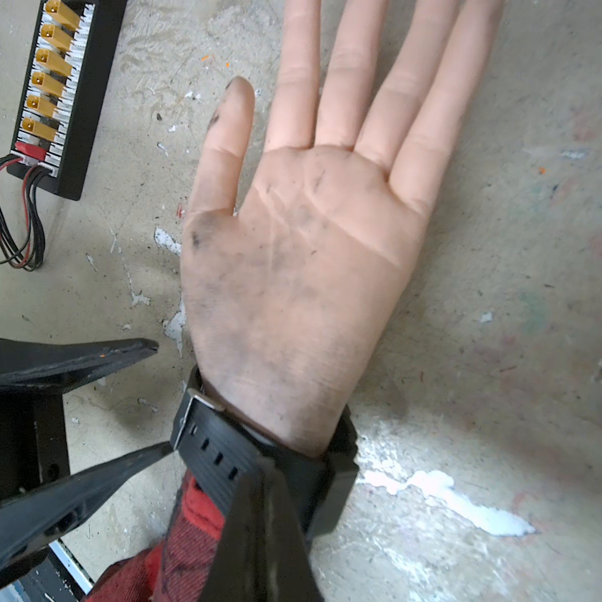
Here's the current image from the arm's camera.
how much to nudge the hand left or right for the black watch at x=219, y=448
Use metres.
0.013 metres left.
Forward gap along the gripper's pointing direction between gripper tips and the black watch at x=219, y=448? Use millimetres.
18 millimetres.
